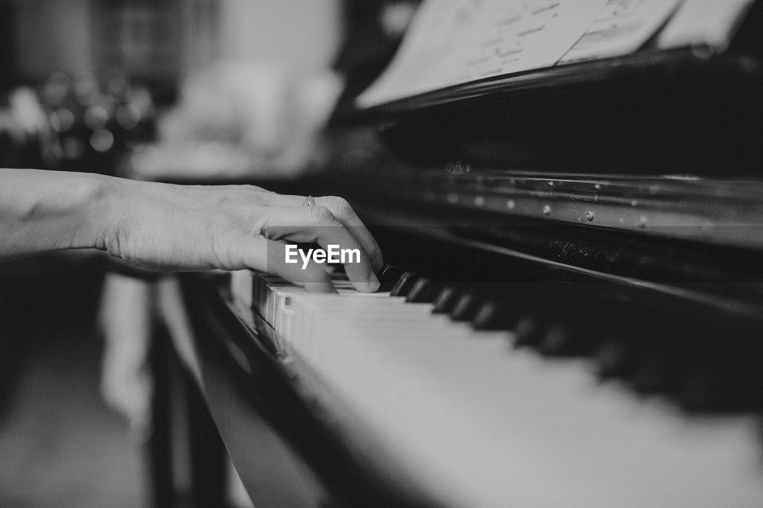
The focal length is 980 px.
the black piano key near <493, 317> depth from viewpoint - 53.3 cm
